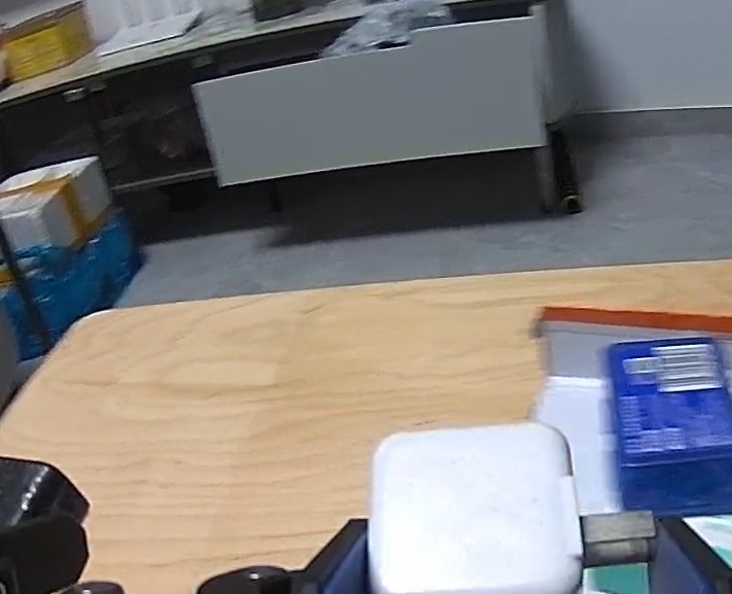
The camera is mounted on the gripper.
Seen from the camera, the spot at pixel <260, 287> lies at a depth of 144.0 centimeters.
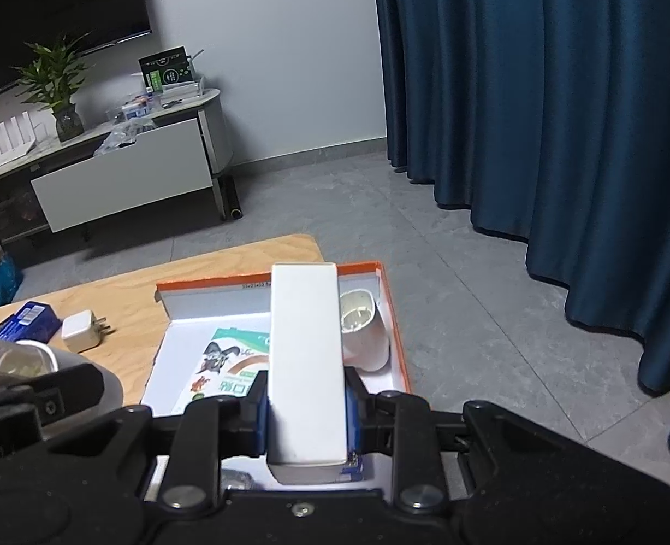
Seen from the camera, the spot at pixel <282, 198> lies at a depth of 152.6 centimeters.
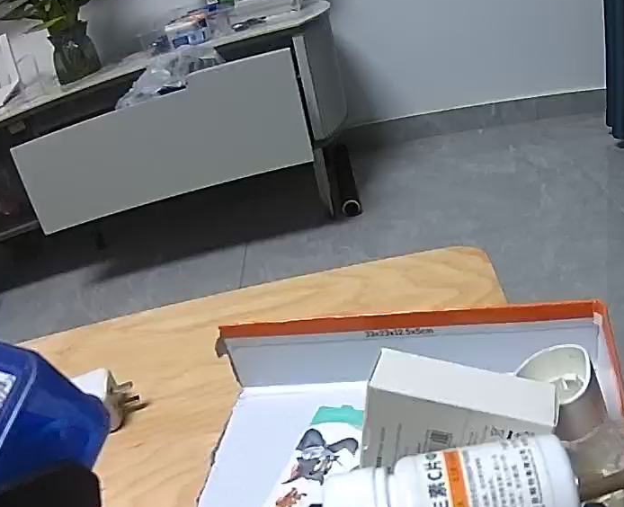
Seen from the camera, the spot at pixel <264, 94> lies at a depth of 122.6 centimeters.
